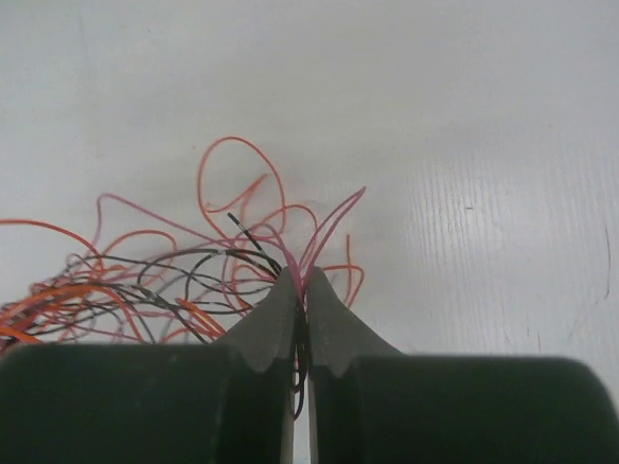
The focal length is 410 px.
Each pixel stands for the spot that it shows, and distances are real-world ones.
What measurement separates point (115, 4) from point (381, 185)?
0.263m

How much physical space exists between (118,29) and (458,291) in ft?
1.112

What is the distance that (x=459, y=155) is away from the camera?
0.956 ft

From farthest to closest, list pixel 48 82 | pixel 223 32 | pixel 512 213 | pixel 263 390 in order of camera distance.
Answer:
pixel 48 82
pixel 223 32
pixel 512 213
pixel 263 390

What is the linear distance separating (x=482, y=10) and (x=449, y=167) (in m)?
0.110

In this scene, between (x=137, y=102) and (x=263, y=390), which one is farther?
(x=137, y=102)

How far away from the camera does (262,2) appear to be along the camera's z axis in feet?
1.021

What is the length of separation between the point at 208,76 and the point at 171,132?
0.054m

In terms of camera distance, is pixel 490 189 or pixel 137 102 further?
pixel 137 102

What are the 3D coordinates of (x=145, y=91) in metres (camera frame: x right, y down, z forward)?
(-0.133, -0.114, 0.333)

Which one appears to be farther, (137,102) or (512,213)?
(137,102)

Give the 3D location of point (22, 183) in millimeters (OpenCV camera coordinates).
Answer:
(-254, -43, 359)

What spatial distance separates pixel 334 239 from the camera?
311mm

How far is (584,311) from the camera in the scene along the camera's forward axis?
0.283 metres

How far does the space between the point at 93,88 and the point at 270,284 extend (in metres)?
0.221

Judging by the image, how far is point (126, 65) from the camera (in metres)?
0.335

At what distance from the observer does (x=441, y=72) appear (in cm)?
29.0

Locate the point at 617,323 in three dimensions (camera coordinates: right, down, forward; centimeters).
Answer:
(20.8, 6.2, 27.9)

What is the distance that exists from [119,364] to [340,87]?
0.297 m

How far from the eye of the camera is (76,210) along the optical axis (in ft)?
1.151

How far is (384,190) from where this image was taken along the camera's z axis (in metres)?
0.302

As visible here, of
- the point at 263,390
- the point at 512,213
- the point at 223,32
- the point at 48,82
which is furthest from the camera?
the point at 48,82

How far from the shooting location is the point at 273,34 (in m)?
0.311
